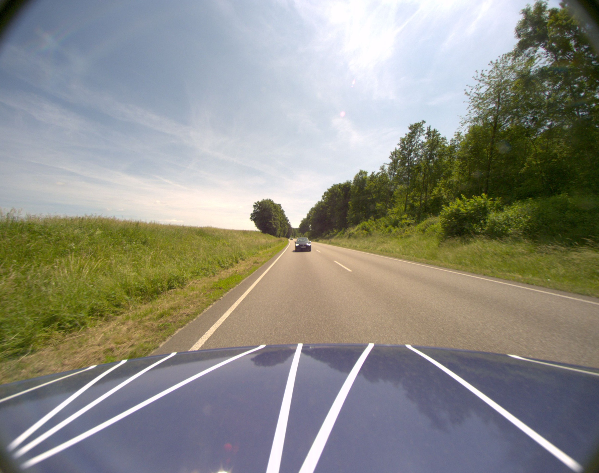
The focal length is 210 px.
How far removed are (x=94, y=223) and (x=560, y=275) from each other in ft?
66.4

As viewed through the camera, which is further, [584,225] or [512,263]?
[584,225]

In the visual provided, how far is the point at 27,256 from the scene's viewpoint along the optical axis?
6.24 meters

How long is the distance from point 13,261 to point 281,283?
7.25 m

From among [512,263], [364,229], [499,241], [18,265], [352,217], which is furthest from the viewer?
[352,217]

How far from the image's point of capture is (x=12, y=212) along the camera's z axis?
7.42 m

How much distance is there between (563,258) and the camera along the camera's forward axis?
8.15 m

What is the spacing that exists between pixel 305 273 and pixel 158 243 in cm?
835

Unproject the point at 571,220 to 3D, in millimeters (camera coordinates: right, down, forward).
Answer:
(12682, -859, 9859)

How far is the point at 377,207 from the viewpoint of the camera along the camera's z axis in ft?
189

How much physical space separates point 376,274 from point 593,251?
8.60m

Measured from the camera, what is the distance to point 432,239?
1838 cm

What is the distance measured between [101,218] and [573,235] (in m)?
24.1

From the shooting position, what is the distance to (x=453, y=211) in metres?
16.2

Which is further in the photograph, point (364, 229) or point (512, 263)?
point (364, 229)

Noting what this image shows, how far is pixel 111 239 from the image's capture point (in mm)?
10250

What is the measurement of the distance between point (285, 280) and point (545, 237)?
1285 centimetres

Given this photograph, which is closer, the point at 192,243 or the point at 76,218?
the point at 76,218

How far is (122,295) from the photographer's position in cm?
519

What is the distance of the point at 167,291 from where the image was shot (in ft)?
21.1

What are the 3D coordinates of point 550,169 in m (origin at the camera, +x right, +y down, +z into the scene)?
(18.20, -5.03, 15.33)

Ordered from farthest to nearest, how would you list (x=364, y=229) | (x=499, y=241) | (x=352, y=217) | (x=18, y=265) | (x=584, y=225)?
(x=352, y=217), (x=364, y=229), (x=499, y=241), (x=584, y=225), (x=18, y=265)

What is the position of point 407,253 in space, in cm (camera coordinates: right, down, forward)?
(836, 118, 1639)
